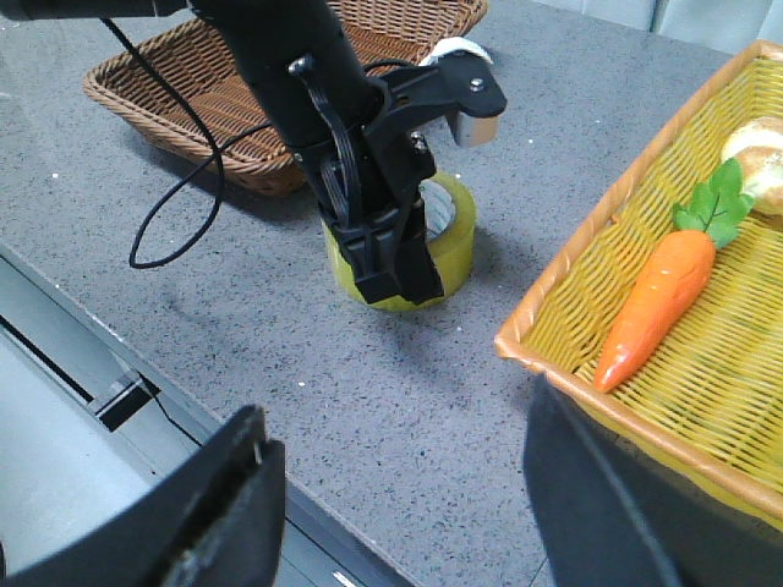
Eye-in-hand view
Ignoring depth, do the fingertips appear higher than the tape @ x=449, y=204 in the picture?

no

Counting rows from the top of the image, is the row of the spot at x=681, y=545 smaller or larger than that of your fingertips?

larger

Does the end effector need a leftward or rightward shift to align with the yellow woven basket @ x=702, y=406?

right

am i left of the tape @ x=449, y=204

yes

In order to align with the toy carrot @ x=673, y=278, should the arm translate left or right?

right

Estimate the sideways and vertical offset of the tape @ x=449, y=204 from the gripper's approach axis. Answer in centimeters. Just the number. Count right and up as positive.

(4.0, -3.2)

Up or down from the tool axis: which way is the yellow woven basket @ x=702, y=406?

down

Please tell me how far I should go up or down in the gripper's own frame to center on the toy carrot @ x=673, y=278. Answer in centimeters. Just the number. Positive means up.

-6.4

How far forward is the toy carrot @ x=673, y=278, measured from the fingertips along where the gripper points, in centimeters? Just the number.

26.5

